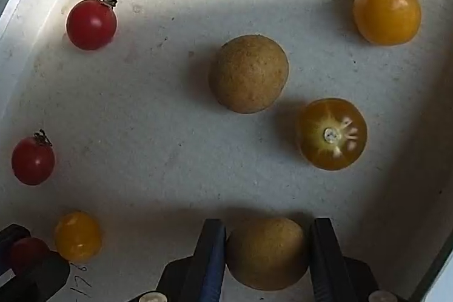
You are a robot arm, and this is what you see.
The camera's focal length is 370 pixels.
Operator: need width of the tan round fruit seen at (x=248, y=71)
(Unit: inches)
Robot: 1 inch.
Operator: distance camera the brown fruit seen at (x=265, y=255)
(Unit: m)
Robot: 0.11 metres.
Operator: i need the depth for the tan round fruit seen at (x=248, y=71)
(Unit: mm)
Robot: 115 millimetres.
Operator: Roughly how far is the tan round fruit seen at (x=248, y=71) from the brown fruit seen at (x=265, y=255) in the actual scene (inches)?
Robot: 2 inches.
